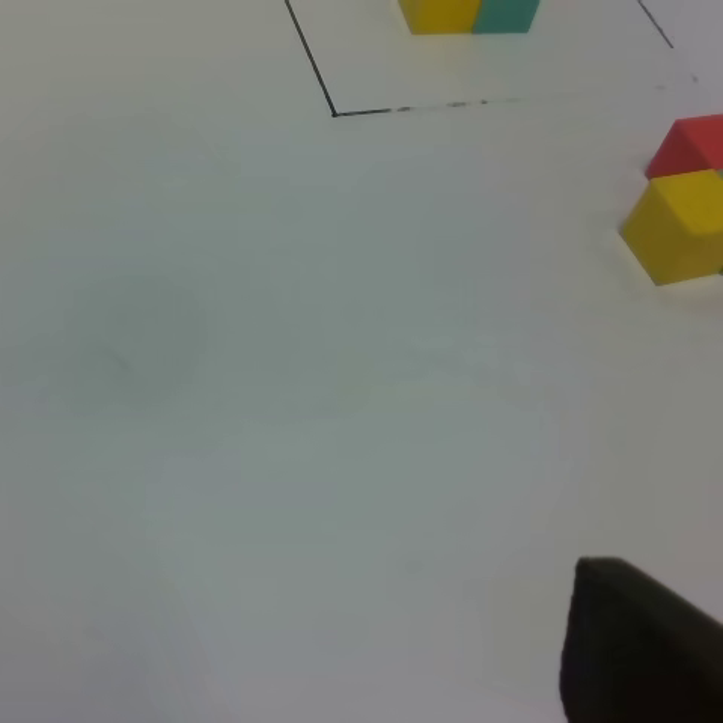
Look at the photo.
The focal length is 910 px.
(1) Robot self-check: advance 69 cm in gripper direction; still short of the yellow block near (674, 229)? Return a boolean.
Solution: false
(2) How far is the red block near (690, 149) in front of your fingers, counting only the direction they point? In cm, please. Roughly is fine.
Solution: 37 cm
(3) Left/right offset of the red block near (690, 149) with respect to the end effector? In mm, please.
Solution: 222 mm to the right
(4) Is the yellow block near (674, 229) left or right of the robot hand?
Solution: right
